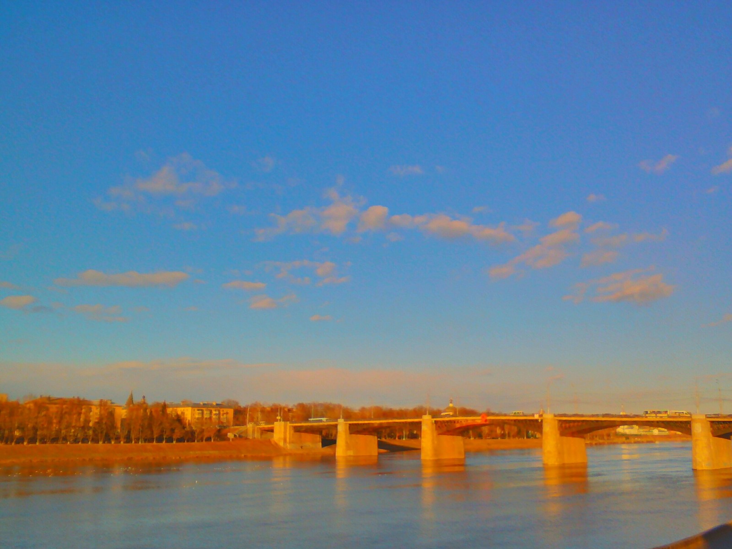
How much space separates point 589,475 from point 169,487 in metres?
41.0

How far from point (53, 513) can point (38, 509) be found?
91.4 inches

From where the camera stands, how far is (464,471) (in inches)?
2928

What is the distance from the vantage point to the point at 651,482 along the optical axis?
57.5m

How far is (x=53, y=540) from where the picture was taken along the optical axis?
2973 centimetres

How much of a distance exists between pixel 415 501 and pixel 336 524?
1198cm

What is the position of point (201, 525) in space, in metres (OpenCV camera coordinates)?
(-8.68, 13.22, 34.09)

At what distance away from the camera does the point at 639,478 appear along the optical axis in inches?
2457

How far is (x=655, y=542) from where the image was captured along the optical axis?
2764 cm

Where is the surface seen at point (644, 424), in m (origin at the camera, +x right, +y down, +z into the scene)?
(32.08, 17.29, 74.56)

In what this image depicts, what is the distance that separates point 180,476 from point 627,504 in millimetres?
42956

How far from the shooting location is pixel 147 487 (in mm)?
54125

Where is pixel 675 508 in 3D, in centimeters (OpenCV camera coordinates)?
(1868, 1413, 3906)

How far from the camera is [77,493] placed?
48.7 meters

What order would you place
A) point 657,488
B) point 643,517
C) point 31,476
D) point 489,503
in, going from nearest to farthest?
point 643,517 < point 489,503 < point 657,488 < point 31,476

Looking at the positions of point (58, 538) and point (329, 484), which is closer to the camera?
point (58, 538)

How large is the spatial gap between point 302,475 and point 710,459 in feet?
140

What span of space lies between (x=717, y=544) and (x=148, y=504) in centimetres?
3314

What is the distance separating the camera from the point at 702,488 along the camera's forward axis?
1969 inches

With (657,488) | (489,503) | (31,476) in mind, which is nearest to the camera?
(489,503)

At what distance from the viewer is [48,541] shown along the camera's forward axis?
97.1 feet

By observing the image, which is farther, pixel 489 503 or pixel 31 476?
pixel 31 476

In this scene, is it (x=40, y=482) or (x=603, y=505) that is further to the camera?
(x=40, y=482)
